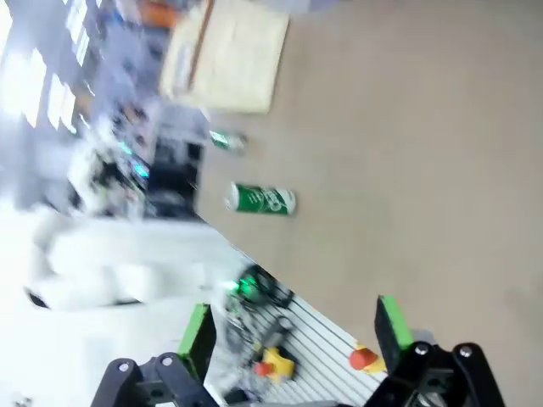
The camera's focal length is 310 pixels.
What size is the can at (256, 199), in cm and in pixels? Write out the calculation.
Real size ≈ 13.6 cm
Edge pixels: (227, 196), (295, 204)
Apparent size = √((295 − 227)² + (204 − 196)²) = 68 px
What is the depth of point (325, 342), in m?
0.661
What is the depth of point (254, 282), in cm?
89.2
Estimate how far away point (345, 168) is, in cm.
49.7
